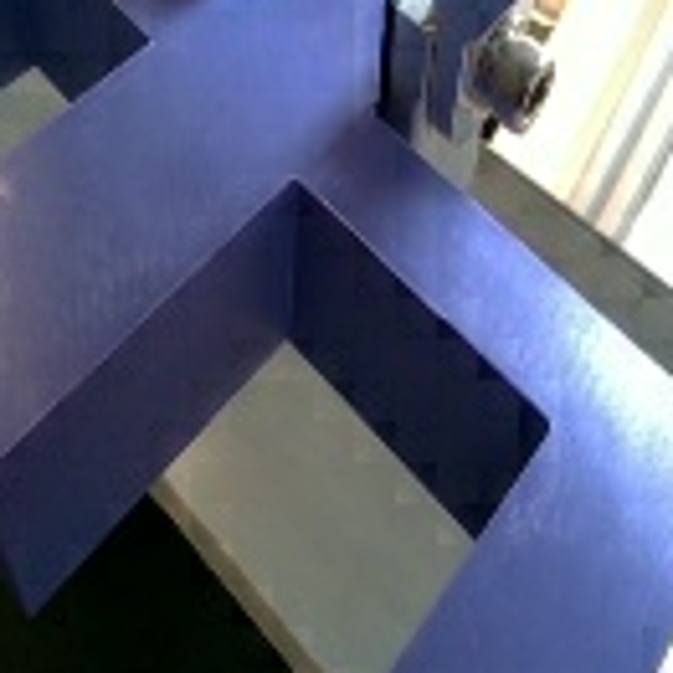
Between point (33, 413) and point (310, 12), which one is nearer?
point (33, 413)

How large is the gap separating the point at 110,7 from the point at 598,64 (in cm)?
55.0

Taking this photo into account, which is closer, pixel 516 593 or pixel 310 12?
pixel 516 593

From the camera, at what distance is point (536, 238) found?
0.55 metres

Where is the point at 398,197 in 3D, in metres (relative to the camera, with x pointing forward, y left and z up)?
(0.111, -0.008, 0.014)

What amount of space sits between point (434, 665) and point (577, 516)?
0.071 ft

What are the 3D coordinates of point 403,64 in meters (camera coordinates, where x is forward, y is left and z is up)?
(0.113, -0.009, 0.029)

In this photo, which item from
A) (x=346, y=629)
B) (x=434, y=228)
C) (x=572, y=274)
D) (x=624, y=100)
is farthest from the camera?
(x=624, y=100)

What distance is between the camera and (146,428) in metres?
0.11

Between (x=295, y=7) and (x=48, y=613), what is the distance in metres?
0.09

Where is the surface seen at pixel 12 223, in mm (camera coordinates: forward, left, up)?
(102, 42, 11)

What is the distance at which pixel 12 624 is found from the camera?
143 mm

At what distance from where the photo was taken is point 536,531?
3.58 inches

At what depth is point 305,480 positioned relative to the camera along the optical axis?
1.132 feet

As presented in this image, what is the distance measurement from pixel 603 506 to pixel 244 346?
52mm

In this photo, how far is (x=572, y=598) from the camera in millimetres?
88

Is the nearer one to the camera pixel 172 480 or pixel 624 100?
pixel 172 480

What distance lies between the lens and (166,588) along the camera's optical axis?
13.0cm

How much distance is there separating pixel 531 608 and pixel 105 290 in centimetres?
5.7

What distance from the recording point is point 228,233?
0.344 feet

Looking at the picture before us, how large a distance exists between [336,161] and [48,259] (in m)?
0.04

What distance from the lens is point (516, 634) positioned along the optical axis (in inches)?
3.37

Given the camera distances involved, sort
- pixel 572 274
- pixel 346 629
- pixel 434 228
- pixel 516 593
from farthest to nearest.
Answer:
pixel 572 274, pixel 346 629, pixel 434 228, pixel 516 593
